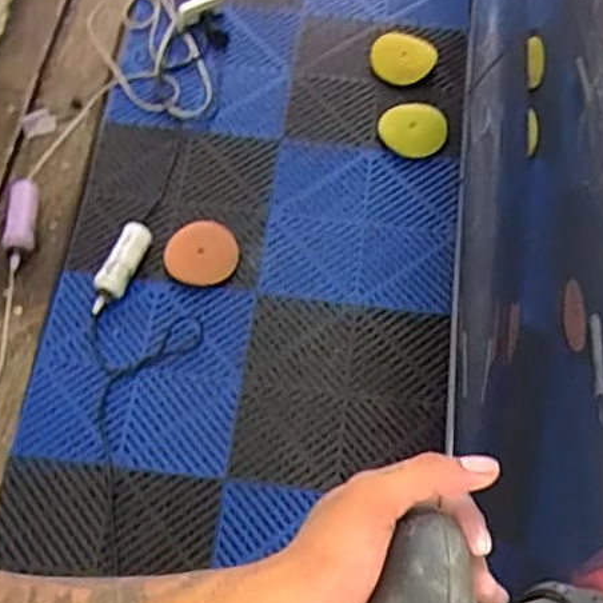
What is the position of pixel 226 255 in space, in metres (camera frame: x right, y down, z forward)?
(-0.151, -0.086, 1.536)

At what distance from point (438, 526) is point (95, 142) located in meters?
1.56

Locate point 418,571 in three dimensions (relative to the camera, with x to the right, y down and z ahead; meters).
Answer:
(0.049, 0.113, 0.304)

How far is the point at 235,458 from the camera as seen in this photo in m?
1.36

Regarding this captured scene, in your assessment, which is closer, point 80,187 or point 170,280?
point 170,280

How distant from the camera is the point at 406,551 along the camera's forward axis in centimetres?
31.3

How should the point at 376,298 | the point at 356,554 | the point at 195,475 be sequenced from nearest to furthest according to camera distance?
1. the point at 356,554
2. the point at 195,475
3. the point at 376,298

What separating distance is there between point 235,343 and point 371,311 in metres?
0.27

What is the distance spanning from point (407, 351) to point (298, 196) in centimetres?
42.8

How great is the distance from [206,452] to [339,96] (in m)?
0.89

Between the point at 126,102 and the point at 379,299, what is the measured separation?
77.0cm

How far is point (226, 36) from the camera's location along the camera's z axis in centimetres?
184.9

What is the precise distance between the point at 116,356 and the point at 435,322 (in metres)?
0.62

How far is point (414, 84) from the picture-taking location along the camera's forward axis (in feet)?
5.94

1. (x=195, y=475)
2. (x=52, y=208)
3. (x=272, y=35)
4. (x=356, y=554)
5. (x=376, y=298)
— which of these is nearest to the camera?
(x=356, y=554)

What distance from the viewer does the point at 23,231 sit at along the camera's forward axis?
162.0 centimetres

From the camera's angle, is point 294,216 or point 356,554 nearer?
point 356,554

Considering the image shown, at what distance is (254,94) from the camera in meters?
1.78

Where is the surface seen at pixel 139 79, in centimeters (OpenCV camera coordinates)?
(-38.2, -50.8, 186.1)

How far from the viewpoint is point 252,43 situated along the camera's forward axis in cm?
185.7

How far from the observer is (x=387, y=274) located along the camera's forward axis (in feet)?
5.04

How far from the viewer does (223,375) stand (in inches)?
56.04

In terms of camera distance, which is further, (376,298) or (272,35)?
(272,35)
